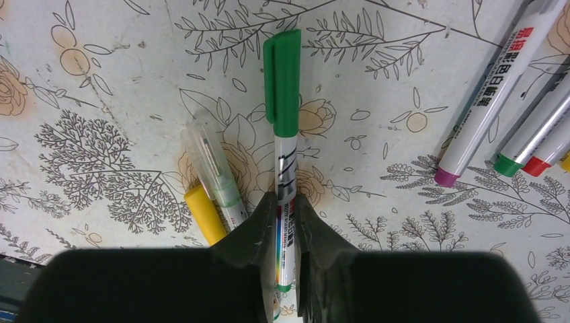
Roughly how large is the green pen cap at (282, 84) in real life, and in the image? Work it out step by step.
Actual span ~ 4.1 cm
Endpoints: (282, 32), (282, 137)
Span in pixels = 137 - 32 = 105 px
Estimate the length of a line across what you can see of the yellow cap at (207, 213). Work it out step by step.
Actual span ~ 1.1 cm
Endpoints: (195, 220), (215, 210)
Span in pixels = sqrt((215 - 195)**2 + (220 - 210)**2) = 22 px
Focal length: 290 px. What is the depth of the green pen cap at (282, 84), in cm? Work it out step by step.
Depth = focal length * actual span / span in pixels = 290 * 4.1 / 105 = 11.3 cm
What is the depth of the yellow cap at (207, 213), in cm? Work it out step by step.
Depth = focal length * actual span / span in pixels = 290 * 1.1 / 22 = 14.5 cm
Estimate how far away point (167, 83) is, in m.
0.126
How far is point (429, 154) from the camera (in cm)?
13.6
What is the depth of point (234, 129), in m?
0.135
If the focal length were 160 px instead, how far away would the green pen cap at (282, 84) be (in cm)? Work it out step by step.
Depth = focal length * actual span / span in pixels = 160 * 4.1 / 105 = 6.2 cm
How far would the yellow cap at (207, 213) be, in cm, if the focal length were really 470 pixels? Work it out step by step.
Depth = focal length * actual span / span in pixels = 470 * 1.1 / 22 = 23.5 cm
